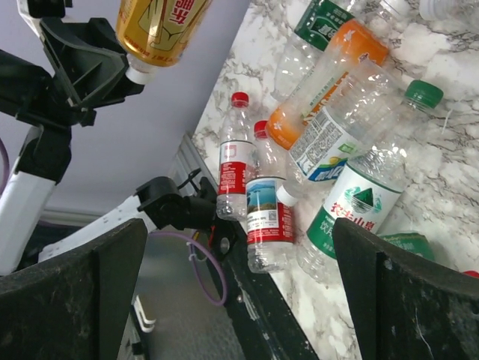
Operator: To open up the sideways distance to the yellow bottle at <158, 22>, should the arm shift right or left as seen by the wrist camera?
Options: right | left
Robot: right
Operator: In a 180-degree rotated copy of this photo, is the gripper to the right of the yellow bottle at <158, 22>?
Options: no | yes
Robot: no
